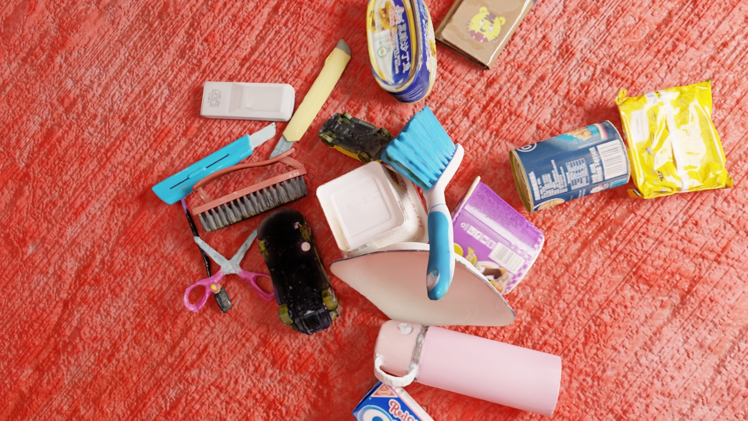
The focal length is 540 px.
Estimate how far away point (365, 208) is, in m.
0.551
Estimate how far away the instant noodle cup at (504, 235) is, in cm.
59.5
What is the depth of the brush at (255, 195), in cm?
67.3
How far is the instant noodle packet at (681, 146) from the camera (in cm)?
59.8
